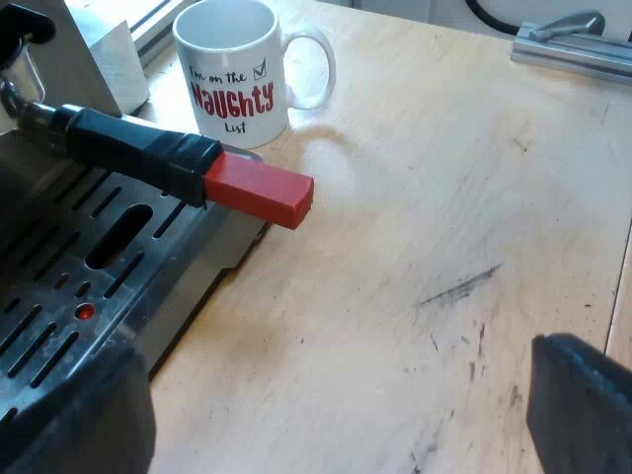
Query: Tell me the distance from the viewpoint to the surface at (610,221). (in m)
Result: 0.445 m
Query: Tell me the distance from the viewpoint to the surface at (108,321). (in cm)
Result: 33.6 cm
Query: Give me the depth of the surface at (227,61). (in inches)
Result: 17.5 in
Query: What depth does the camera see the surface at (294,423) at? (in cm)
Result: 35.3 cm
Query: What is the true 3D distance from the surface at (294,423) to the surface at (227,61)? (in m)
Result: 0.263 m
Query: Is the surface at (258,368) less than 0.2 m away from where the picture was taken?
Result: nope
